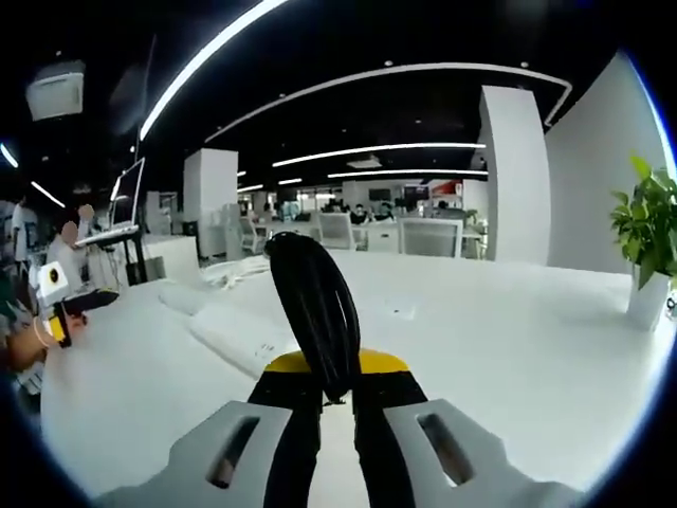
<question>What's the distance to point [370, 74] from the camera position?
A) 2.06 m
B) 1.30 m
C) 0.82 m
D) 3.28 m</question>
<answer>A</answer>
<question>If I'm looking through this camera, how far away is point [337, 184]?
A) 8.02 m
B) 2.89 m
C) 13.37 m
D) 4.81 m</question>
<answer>D</answer>
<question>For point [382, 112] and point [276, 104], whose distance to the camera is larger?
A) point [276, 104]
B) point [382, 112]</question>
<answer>B</answer>
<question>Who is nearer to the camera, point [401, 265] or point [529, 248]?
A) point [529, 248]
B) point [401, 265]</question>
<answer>B</answer>
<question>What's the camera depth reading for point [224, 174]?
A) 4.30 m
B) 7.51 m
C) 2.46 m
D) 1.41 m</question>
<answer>A</answer>
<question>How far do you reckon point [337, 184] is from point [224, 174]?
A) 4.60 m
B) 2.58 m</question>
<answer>B</answer>
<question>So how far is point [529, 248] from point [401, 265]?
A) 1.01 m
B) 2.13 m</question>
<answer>B</answer>
